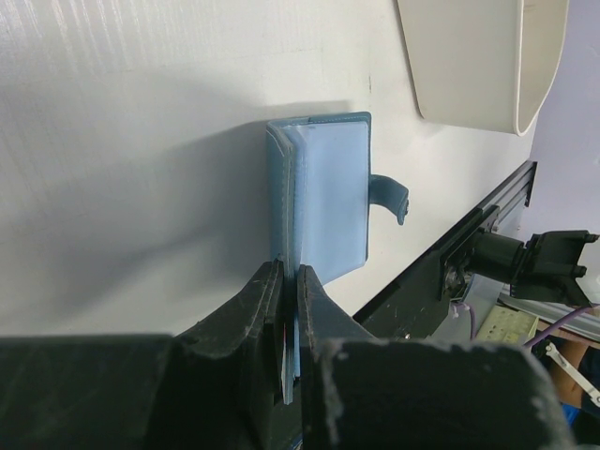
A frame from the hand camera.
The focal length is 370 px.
I need to know which of point (x=555, y=217) and point (x=286, y=264) is farther from the camera.
A: point (x=286, y=264)
B: point (x=555, y=217)
B
What depth would a depth sensor at the camera report for point (x=17, y=53)?
A: 11.4 cm
B: 29.3 cm
C: 18.3 cm
D: 7.1 cm
A
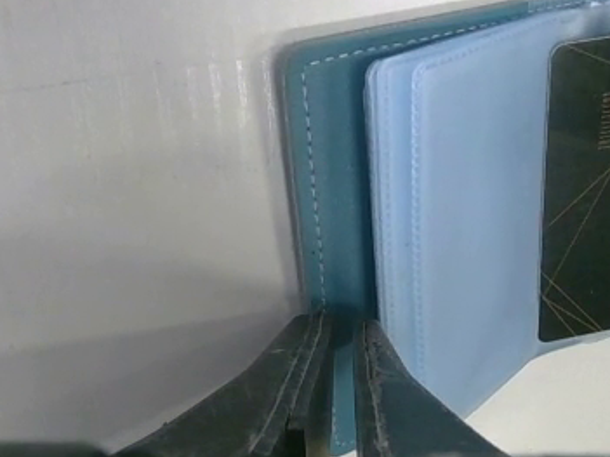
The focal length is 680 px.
What depth would a depth sensor at the camera report for point (x=438, y=410)?
A: 4.2 cm
B: 8.8 cm
B
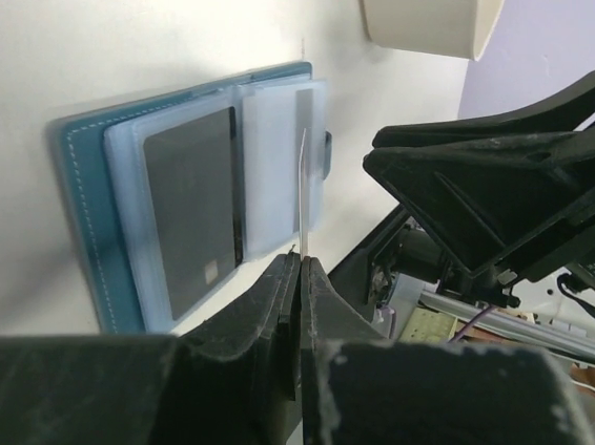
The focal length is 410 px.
What depth would a depth sensor at the camera report for point (x=370, y=315)?
A: 33.2 cm
B: 85.8 cm
C: 53.4 cm
C
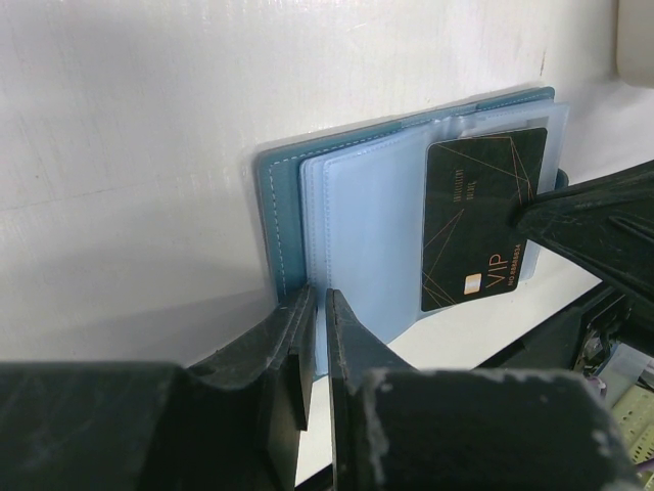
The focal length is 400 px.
What depth would a depth sensor at the camera report for point (x=169, y=174)?
A: 11.0 cm
B: 3.8 cm
C: 6.5 cm
A
